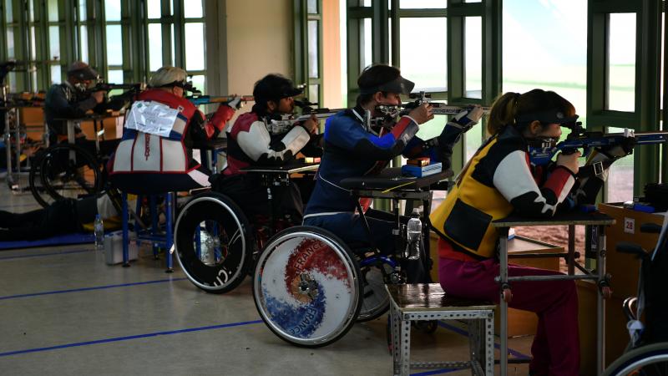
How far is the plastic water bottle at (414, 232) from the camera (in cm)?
416.4
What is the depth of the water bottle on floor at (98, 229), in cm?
718.4
